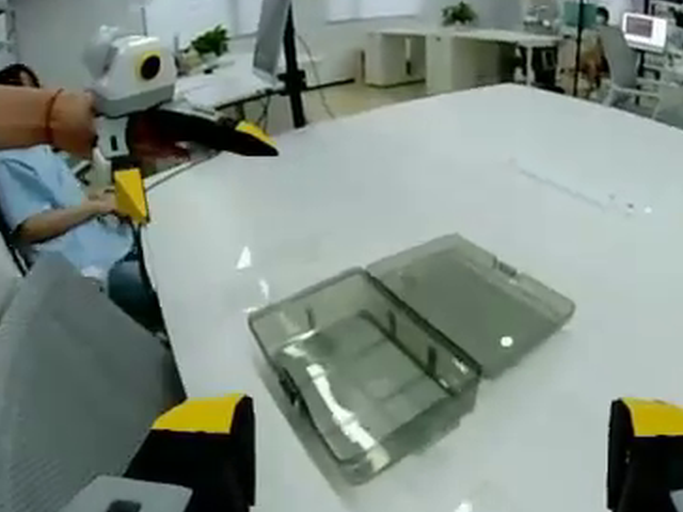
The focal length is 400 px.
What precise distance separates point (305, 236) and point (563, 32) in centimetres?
428.1

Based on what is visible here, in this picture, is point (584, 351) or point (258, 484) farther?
point (584, 351)

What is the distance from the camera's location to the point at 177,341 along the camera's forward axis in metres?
0.380

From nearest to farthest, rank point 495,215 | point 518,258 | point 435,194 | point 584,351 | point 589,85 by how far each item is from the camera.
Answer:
point 584,351, point 518,258, point 495,215, point 435,194, point 589,85

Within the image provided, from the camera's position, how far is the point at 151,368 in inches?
13.08

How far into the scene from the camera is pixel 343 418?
285 millimetres

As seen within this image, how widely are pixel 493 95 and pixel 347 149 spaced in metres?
0.606

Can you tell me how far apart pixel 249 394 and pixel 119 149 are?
22.8 centimetres

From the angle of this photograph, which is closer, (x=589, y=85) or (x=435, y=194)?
(x=435, y=194)

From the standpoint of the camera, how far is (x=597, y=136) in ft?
2.328

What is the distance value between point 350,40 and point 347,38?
64mm

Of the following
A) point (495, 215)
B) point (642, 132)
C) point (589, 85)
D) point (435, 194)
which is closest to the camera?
point (495, 215)

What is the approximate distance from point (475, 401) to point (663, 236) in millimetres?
362

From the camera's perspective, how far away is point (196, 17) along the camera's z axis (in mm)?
4079

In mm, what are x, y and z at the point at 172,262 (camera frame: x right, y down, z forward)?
(-230, 12, 504)

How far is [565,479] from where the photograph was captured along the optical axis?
0.205 meters

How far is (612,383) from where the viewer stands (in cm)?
25.4

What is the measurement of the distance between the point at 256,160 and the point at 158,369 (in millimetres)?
526

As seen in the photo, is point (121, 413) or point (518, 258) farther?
point (518, 258)

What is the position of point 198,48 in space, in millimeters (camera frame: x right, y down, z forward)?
(-1281, -1658, 2857)

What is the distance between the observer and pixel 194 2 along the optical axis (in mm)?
3992

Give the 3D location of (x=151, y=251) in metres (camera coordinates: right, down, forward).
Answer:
(-0.282, -0.002, 0.539)

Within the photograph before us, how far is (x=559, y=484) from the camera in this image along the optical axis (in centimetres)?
20.3
